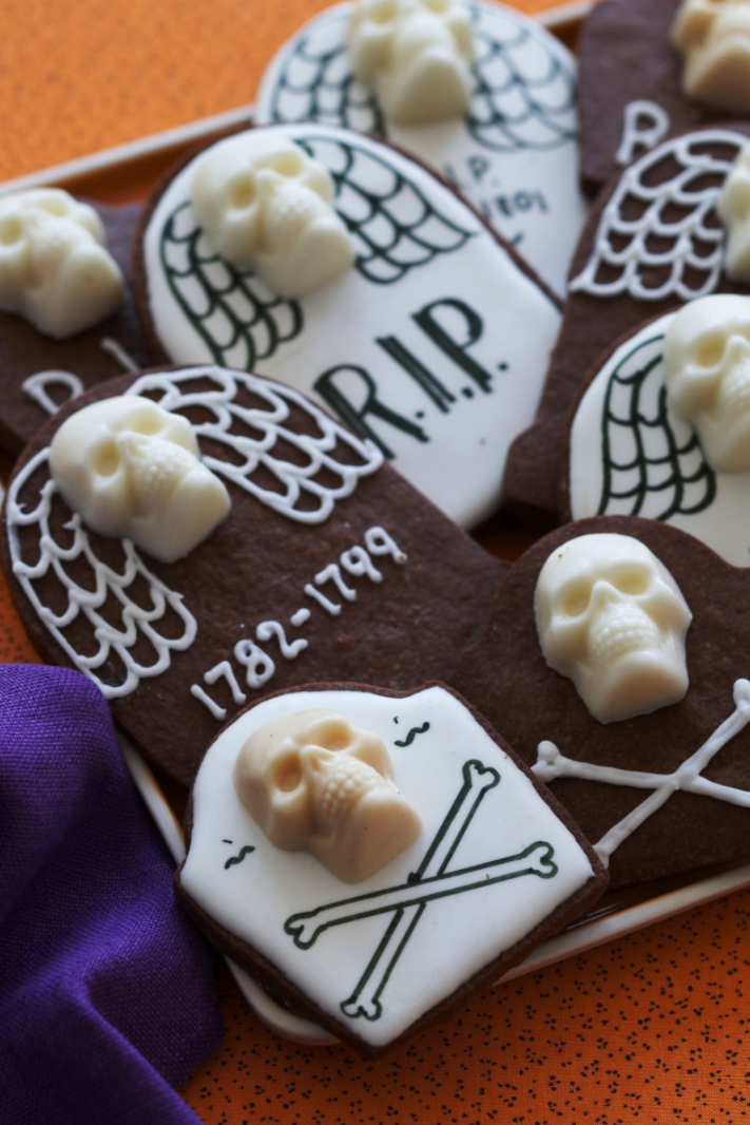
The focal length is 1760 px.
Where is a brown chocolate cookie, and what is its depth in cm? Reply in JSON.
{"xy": [405, 902], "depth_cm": 27.7}
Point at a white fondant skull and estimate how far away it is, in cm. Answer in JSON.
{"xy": [326, 794], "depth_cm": 27.1}
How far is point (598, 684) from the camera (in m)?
0.29
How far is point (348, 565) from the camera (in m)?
0.31
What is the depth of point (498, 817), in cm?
28.3
